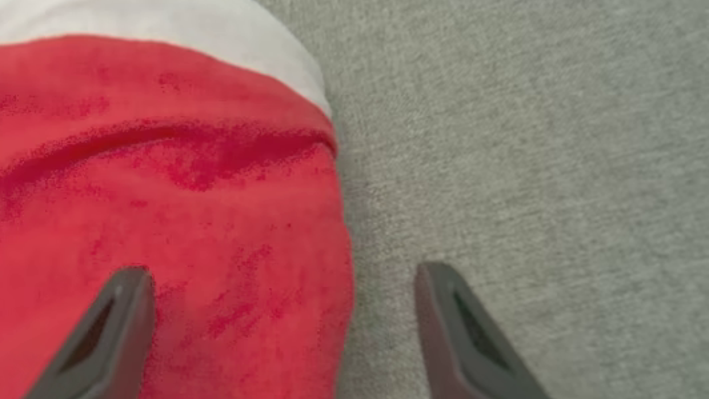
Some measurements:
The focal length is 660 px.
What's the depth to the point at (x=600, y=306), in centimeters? 12.7 cm.
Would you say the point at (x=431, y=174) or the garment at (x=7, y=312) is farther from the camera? The point at (x=431, y=174).
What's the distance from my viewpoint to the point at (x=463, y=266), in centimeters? 13.7 cm.
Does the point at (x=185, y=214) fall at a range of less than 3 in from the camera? No.
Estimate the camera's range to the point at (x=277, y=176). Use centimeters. 12.6 cm.
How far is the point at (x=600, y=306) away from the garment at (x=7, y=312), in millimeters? 108 mm.
